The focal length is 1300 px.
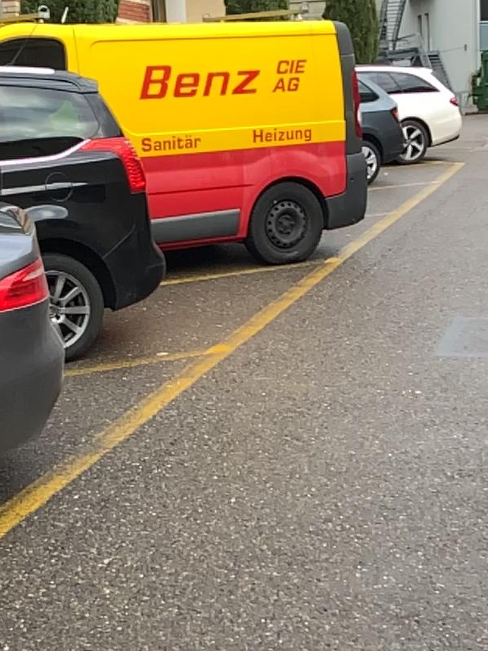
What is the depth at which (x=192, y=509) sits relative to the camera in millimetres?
4578

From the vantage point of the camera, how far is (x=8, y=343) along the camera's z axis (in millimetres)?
4486

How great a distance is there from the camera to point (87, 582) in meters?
3.98

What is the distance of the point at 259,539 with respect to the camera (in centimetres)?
430

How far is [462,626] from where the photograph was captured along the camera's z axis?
3604 millimetres
